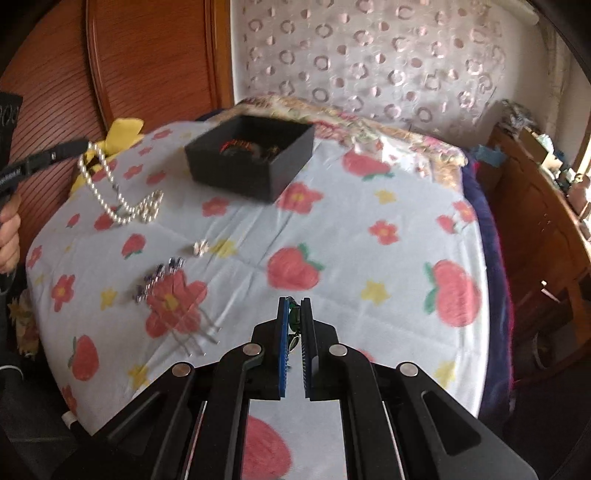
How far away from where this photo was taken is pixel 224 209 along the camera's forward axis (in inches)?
9.90

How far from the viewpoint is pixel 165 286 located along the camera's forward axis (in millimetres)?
189

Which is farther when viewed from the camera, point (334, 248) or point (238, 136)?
point (238, 136)

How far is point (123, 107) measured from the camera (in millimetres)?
602

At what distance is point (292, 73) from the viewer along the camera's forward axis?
1.60 metres

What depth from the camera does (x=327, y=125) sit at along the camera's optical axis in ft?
3.44

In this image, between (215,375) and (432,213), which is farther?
(432,213)

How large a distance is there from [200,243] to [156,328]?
0.10 metres

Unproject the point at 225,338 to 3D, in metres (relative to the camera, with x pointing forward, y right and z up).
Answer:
(0.164, -0.054, -0.071)

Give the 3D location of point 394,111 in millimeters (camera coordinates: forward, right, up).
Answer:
(1560, 858, 1186)

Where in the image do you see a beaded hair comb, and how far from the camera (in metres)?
(163, 280), 0.192 metres

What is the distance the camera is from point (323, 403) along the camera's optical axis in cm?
13.6

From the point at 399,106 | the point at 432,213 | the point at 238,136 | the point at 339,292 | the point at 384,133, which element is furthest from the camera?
the point at 399,106

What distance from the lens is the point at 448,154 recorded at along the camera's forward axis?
90.9cm

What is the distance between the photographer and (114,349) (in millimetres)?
144

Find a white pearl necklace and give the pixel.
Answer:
(107, 188)

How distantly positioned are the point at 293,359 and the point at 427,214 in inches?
9.53

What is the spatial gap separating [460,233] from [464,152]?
1.20 m

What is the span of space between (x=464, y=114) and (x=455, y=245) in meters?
1.94
